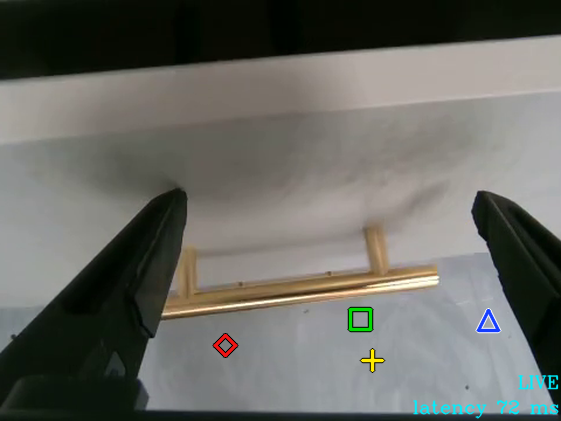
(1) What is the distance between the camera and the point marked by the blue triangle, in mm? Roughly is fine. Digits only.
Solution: 430
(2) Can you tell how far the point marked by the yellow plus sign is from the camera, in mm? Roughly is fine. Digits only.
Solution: 405
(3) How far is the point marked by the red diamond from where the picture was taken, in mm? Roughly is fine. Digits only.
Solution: 432
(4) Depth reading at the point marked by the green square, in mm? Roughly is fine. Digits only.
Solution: 422
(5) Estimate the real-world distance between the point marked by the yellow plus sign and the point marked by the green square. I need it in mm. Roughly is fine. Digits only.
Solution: 46
